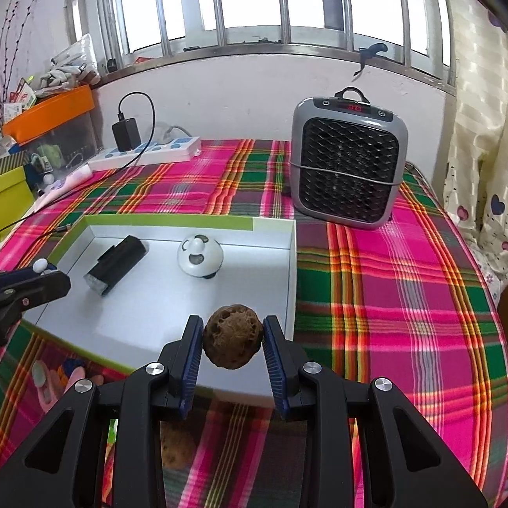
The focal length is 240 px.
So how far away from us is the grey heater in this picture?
183 mm.
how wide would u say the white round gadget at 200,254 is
40 mm.
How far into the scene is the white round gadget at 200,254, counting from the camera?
203 mm.
